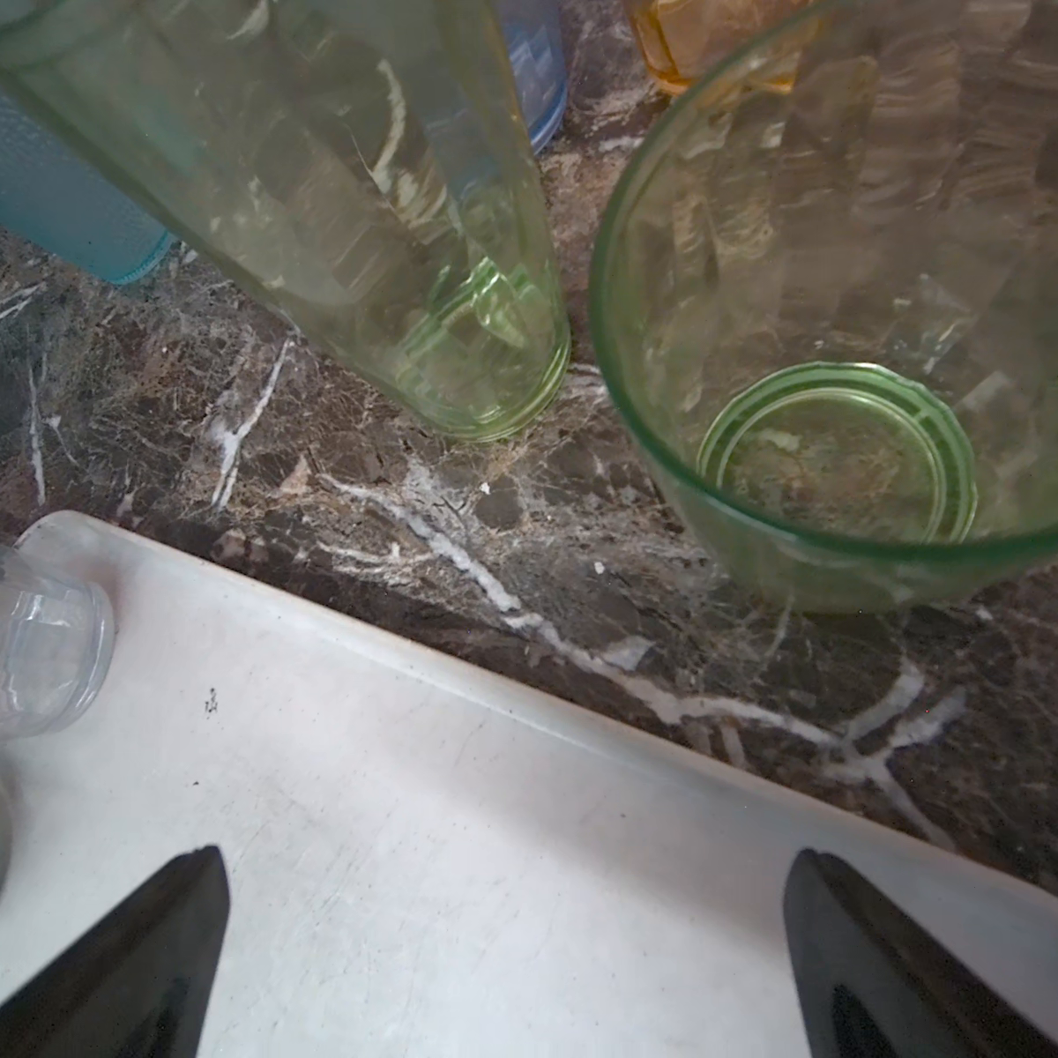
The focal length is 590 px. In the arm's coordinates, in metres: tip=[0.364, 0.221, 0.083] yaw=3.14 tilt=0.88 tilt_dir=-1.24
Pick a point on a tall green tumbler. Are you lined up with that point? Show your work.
Tall green tumbler: at (316, 134)
Where the gripper would land if lowered straight down: (595, 846)
Gap right in the image ≈ -0.012 m
Gap up in the image ≈ 0.102 m
Image right, in the arm's axes = (cos(yaw), sin(yaw)) = (cos(3.14), sin(3.14)) = (-1.000, 0.002)
Image up, in the arm's axes = (-sin(yaw), cos(yaw)) = (-0.002, -1.000)
Move = gap right × image right + gap up × image up = -0.012 × (-1.000, 0.002) + 0.102 × (-0.002, -1.000) = (0.012, -0.102) m
Goal = tip + move = (0.364, 0.221) + (0.012, -0.102) = (0.376, 0.119) m
Length of the move = √(0.012² + (-0.102)²) = 0.103 m
Lined up (within 0.02 m)? 0.103 ≥ 0.02, so no
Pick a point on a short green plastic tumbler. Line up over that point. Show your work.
Short green plastic tumbler: at (975, 262)
Where the gripper would land if lowered straight down: (595, 846)
Gap right in the image ≈ 0.091 m
Gap up in the image ≈ 0.102 m
Image right, in the arm's axes = (cos(yaw), sin(yaw)) = (cos(3.14), sin(3.14)) = (-1.000, 0.002)
Image up, in the arm's axes = (-sin(yaw), cos(yaw)) = (-0.002, -1.000)
Move = gap right × image right + gap up × image up = 0.091 × (-1.000, 0.002) + 0.102 × (-0.002, -1.000) = (-0.091, -0.102) m
Goal = tip + move = (0.364, 0.221) + (-0.091, -0.102) = (0.273, 0.119) m
Length of the move = √((-0.091)² + (-0.102)²) = 0.137 m
Lined up before the move (within 0.02 m)? 0.137 ≥ 0.02, so no
